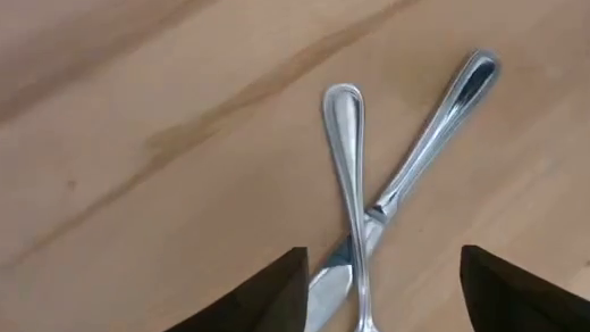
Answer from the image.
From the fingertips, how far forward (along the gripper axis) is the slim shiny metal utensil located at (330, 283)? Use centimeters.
5.7 cm
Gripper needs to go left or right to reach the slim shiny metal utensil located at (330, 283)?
Left
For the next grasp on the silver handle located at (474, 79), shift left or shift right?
Right
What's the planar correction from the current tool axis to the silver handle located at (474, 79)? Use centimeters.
Right: 5.9 cm; up: 4.7 cm
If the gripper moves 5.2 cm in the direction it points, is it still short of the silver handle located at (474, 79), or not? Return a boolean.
True
